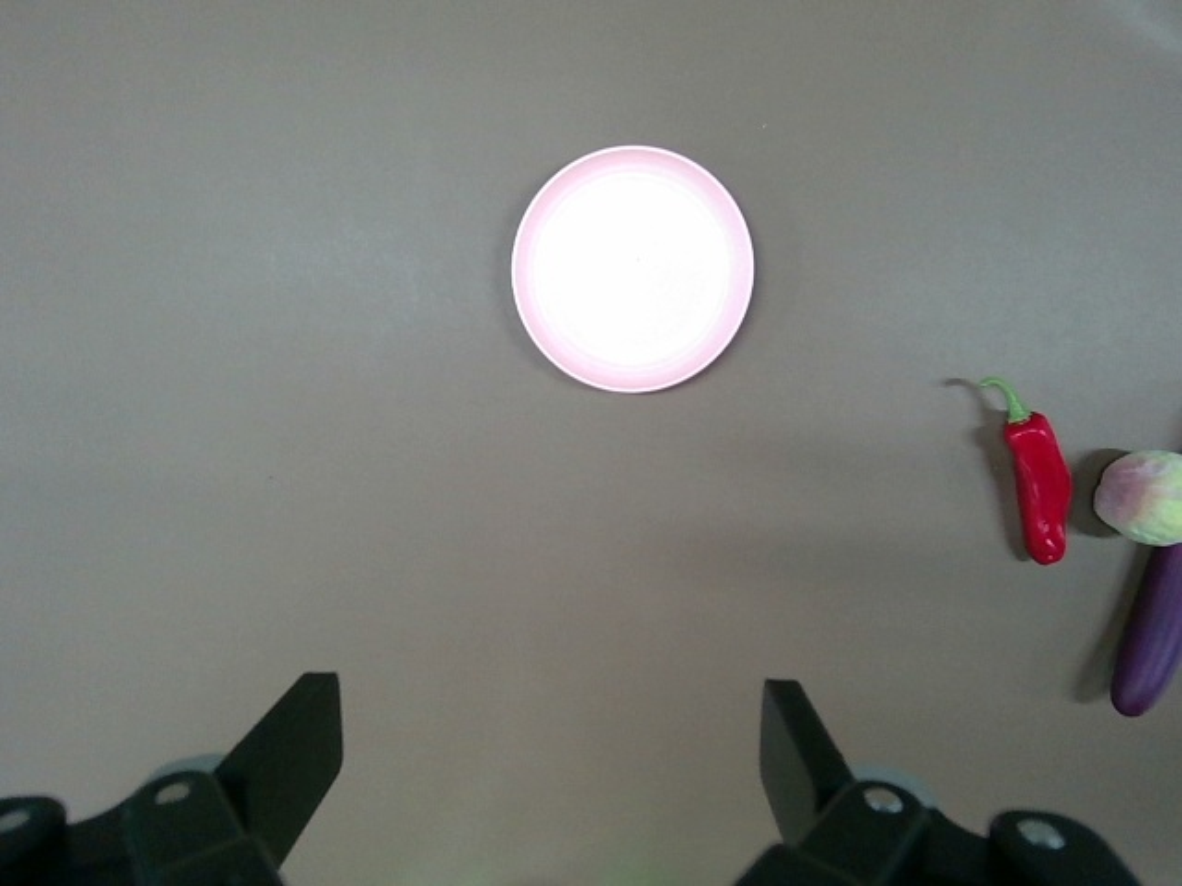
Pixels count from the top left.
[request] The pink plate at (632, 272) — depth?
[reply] 60.1 cm.
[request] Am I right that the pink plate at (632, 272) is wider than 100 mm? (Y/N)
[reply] Y.
